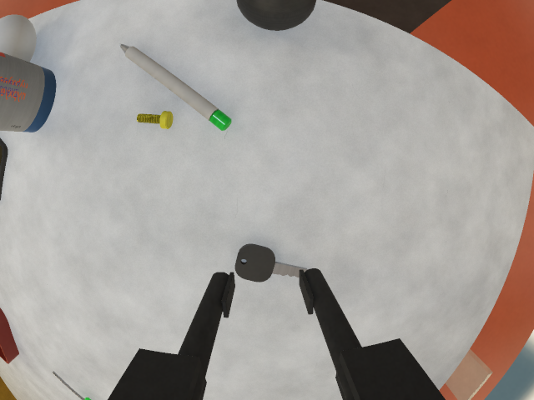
Q: Which horizontal and vertical shift centers the end effector on the bolt? I need it in mm. A rough figure will do.
A: Left: 64 millimeters / up: 93 millimeters
Q: how much distance between gripper fingers and the key
I need it in mm. A rough figure will do.
A: About 22 millimeters
Q: Let me know if pixel (x=147, y=64) or the pen is nearer to the fingertips.
A: The pen
